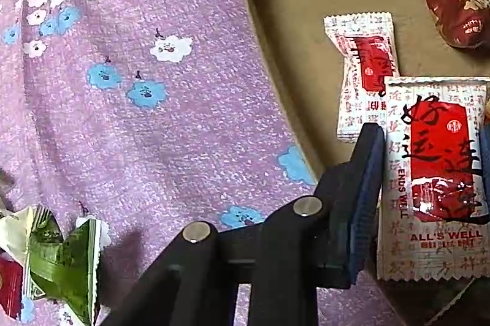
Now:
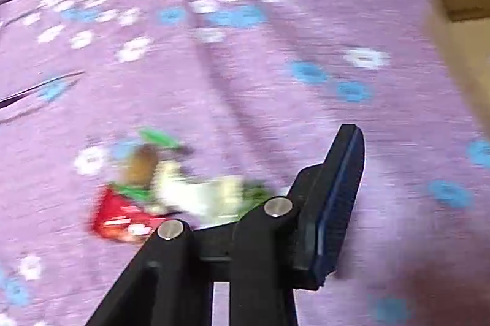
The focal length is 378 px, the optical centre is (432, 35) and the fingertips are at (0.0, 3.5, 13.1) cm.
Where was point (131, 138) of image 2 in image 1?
out of view
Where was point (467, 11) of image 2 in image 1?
out of view
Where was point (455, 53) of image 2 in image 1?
[269, 27]
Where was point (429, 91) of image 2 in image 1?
[240, 81]
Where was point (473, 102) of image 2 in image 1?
[281, 91]
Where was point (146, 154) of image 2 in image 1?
out of view
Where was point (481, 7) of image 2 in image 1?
out of view
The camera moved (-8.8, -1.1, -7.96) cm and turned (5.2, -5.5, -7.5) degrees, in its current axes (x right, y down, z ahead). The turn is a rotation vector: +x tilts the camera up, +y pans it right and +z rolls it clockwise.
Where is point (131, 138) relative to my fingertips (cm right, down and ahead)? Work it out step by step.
In image 1: out of view, so can't triangulate
Depth ≈ 18.2 cm
Right of the camera ≈ -19.8 cm
Down from the camera ≈ 6.8 cm
Offset = (right, down, depth) - fingertips = (-19.8, 6.8, 18.2) - (0.0, 3.5, 13.1) = (-19.8, 3.3, 5.1) cm
Between the fingers? no
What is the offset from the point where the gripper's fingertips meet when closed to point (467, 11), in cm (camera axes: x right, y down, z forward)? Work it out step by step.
In image 1: out of view, so can't triangulate
Depth ≈ 32.9 cm
Right of the camera = (x - centre x) * depth / focal length = (467 - 432) * 32.9 / 378 = 3.0 cm
Down from the camera = (y - centre y) * depth / focal length = (11 - 35) * 32.9 / 378 = -2.1 cm
Offset = (right, down, depth) - fingertips = (3.0, -2.1, 32.9) - (0.0, 3.5, 13.1) = (3.0, -5.6, 19.8) cm
Between the fingers? no
